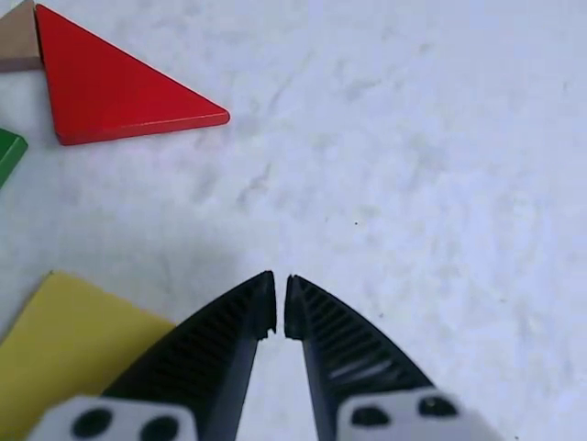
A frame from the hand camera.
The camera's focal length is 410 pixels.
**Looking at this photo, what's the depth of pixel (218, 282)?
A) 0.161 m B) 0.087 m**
A

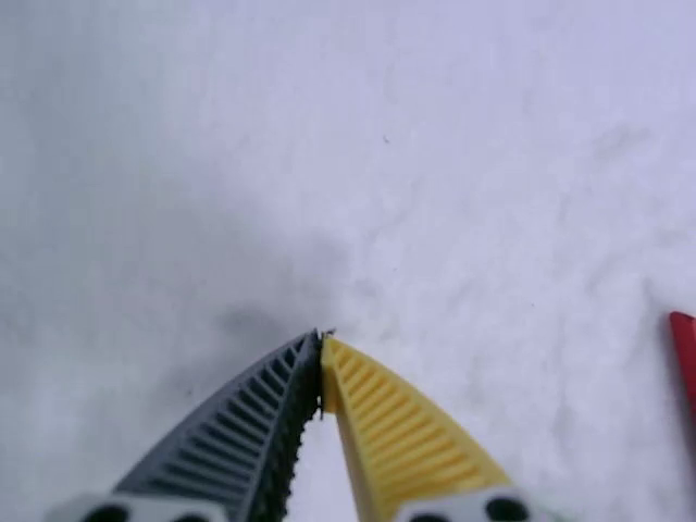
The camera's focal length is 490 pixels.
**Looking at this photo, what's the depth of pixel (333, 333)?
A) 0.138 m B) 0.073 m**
A

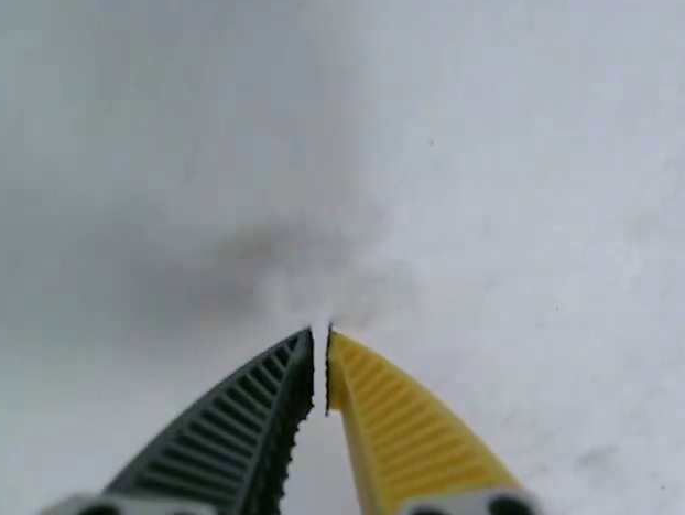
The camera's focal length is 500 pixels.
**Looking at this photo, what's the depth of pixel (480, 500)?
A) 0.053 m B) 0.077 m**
B

